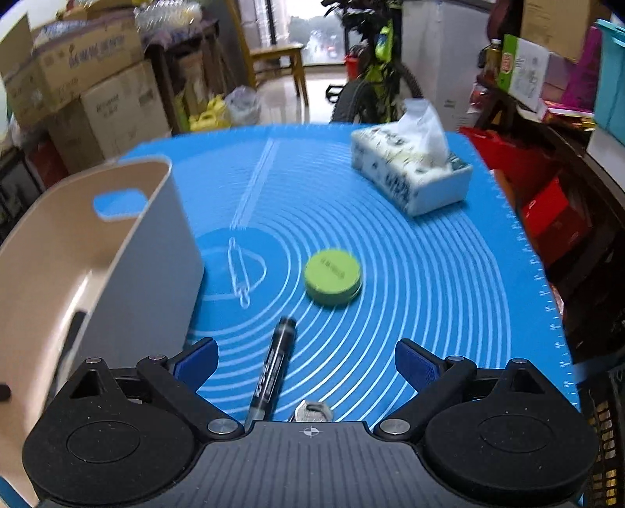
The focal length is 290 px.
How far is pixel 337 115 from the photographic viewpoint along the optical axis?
51.9 centimetres

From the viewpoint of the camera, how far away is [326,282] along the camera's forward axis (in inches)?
9.33

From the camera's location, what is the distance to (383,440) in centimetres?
5.4

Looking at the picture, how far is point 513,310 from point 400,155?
198 millimetres

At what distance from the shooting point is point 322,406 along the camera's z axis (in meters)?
0.189

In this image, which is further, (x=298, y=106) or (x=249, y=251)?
(x=298, y=106)

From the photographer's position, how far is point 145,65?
0.748 metres

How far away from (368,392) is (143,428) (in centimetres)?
17.2

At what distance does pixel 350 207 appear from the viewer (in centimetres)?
32.1

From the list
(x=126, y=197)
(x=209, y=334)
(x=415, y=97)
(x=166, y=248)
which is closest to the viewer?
(x=166, y=248)

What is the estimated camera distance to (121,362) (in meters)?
0.132

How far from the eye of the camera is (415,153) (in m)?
0.286

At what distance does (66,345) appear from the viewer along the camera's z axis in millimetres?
174

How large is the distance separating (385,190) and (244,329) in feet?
0.730

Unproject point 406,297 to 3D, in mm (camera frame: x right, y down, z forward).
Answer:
(81, 19, 243)

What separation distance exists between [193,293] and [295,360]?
106 mm

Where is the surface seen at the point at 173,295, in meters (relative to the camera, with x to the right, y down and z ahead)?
(-0.103, 0.015, 0.200)

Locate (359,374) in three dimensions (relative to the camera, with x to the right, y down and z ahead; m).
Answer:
(0.035, 0.073, 0.205)

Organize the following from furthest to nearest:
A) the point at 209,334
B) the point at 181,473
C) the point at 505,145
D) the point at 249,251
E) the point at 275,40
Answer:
the point at 275,40, the point at 505,145, the point at 249,251, the point at 209,334, the point at 181,473

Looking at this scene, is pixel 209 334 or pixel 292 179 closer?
pixel 209 334

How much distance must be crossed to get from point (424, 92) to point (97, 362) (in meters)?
1.575

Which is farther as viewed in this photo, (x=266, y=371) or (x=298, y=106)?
(x=298, y=106)

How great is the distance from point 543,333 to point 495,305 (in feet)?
0.191
